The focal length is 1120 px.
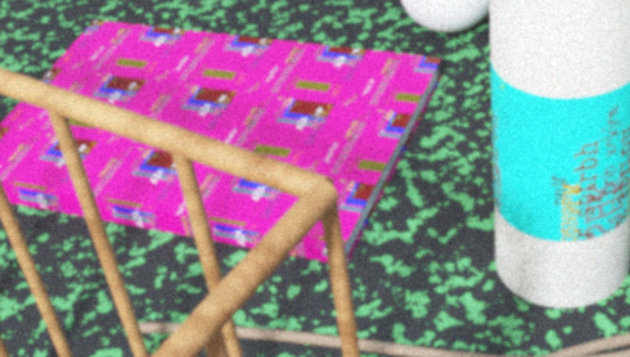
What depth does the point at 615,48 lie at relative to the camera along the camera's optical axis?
41.4 cm

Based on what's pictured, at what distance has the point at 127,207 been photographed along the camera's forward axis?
57.1 centimetres

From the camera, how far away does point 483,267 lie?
1.719ft

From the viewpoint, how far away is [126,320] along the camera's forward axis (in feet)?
1.245

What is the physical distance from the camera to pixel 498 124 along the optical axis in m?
0.459

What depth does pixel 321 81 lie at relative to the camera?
63.2 cm

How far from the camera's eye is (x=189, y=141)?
0.293 meters

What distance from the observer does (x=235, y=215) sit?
555 millimetres

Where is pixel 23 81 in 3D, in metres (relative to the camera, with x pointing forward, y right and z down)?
(0.325, -0.084, -0.028)

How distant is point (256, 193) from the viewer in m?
0.565
